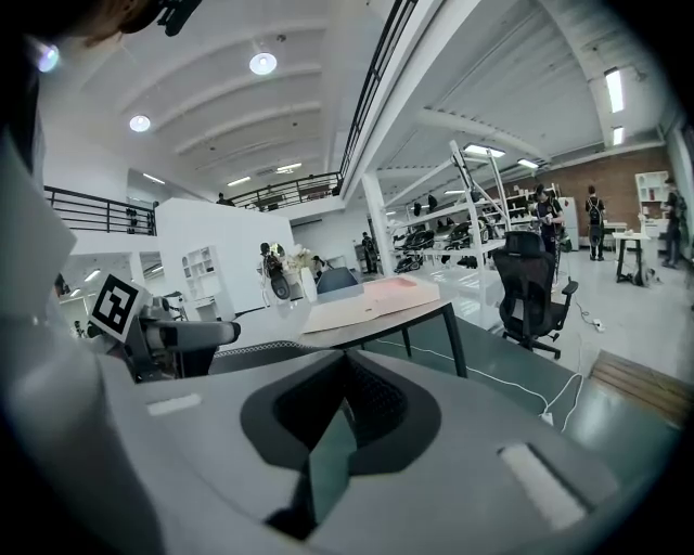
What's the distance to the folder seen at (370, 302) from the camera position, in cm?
Estimated at 71 cm.

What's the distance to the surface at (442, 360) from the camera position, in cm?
Estimated at 108 cm.

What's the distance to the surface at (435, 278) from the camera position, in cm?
Estimated at 211 cm.

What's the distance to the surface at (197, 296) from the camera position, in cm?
Estimated at 323 cm.

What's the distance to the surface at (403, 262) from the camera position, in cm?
Estimated at 285 cm.

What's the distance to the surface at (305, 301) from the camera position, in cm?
Estimated at 102 cm.

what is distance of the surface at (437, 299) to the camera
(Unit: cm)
Somewhere near 57 cm.

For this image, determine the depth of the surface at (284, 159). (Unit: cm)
I'd estimate 647 cm.

